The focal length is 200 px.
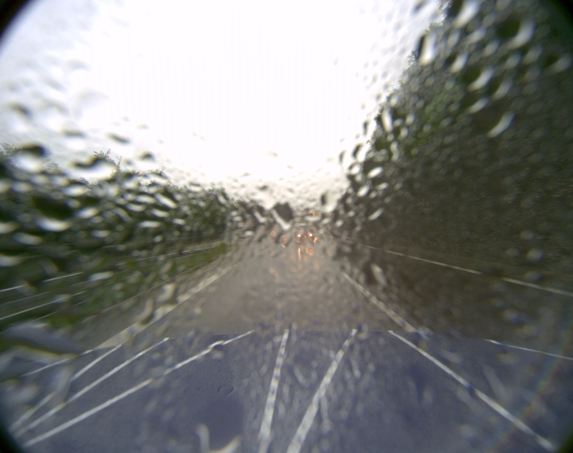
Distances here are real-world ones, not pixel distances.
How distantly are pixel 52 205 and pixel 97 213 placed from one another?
2.55 meters

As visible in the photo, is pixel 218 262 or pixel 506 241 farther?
pixel 218 262

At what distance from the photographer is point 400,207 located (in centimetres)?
1458

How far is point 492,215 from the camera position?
297 inches

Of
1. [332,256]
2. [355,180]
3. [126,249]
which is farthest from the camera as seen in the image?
[355,180]

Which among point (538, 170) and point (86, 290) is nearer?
point (86, 290)

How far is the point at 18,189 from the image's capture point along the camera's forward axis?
11.3 metres

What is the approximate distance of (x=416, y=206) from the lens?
12651 mm

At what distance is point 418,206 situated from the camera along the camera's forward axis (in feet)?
40.9

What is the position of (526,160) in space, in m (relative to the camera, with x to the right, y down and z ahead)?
(8.15, -2.31, 6.87)

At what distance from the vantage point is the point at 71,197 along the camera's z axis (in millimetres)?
14323

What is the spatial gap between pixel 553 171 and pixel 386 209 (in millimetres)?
10906

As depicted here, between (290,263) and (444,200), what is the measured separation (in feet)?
28.0

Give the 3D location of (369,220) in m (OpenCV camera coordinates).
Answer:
(8.19, -0.79, 20.21)

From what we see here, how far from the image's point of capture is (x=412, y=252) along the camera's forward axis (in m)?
11.3

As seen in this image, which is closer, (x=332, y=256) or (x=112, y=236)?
(x=332, y=256)

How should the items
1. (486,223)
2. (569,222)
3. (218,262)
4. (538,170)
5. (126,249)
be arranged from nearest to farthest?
1. (569,222)
2. (538,170)
3. (486,223)
4. (218,262)
5. (126,249)

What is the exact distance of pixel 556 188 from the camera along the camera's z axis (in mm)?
5893

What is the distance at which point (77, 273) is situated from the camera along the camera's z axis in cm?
983

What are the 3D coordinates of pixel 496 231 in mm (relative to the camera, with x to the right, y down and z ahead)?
(7540, 94, 7256)

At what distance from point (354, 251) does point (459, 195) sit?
5892 mm

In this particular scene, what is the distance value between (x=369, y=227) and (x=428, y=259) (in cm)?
1041

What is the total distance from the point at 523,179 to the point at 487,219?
1.60 metres
